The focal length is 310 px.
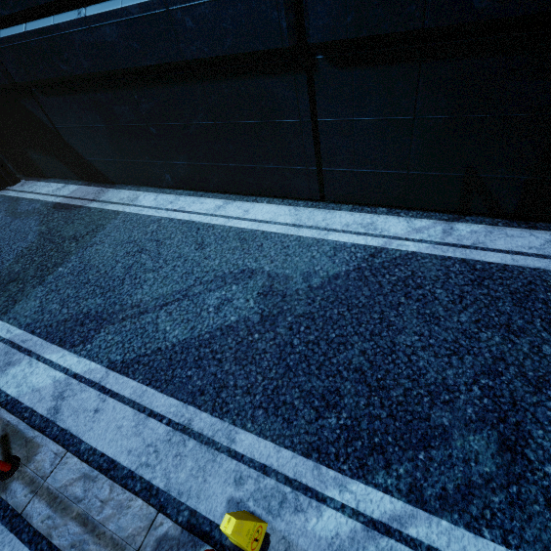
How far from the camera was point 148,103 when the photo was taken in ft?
17.1

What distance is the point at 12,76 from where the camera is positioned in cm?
592

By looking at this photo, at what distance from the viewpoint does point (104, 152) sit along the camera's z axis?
6.67 m

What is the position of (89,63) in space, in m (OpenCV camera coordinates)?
(-2.98, -3.39, 4.85)

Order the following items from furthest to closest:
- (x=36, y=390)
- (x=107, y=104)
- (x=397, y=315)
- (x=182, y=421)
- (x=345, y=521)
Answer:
(x=107, y=104) > (x=36, y=390) > (x=397, y=315) > (x=182, y=421) > (x=345, y=521)

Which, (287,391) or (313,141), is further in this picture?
(313,141)

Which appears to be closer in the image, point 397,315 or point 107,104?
point 397,315

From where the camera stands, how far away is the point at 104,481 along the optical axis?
118 inches

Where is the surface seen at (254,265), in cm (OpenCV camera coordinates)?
(-31, -16, 460)

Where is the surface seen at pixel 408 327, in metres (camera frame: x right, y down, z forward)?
(1.46, 0.57, 3.47)

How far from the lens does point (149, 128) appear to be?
5.63 meters

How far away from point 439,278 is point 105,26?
224 inches

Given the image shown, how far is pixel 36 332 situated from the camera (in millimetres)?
4514

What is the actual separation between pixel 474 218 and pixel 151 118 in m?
5.48

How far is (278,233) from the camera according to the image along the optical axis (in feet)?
16.3

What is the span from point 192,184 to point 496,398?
581cm

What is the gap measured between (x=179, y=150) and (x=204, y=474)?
203 inches

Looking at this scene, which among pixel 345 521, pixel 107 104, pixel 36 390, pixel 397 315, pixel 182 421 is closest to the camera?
pixel 345 521

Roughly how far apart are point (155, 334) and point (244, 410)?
5.35ft

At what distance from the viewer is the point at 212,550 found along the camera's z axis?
7.96ft

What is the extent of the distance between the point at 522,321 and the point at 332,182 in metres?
3.04

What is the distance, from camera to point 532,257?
3.77 metres

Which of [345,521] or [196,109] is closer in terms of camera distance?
[345,521]
